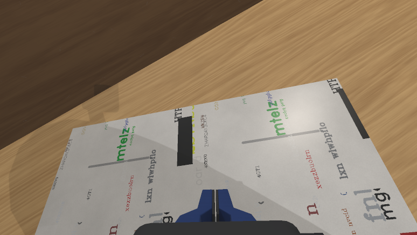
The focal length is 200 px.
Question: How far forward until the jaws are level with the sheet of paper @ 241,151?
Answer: 3.8 cm

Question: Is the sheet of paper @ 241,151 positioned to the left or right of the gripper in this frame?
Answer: Right

